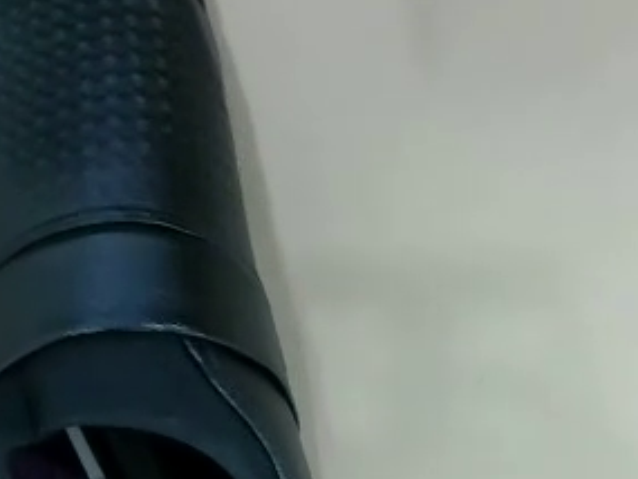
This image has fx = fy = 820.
Please tell me the depth of the spot at 495,195 as seen from the camera.
I'd say 229 millimeters.
What distance separates the spot at 507,59 from the camera?
Maybe 221 millimeters.
How far is the spot at 442,121 from where the picture was taken?
It's roughly 227 millimeters from the lens.
What's the depth of the spot at 518,274 in this frame?
Maybe 232 millimeters.
From this vantage point, how far off is the spot at 556,95?
About 220 millimeters from the camera.
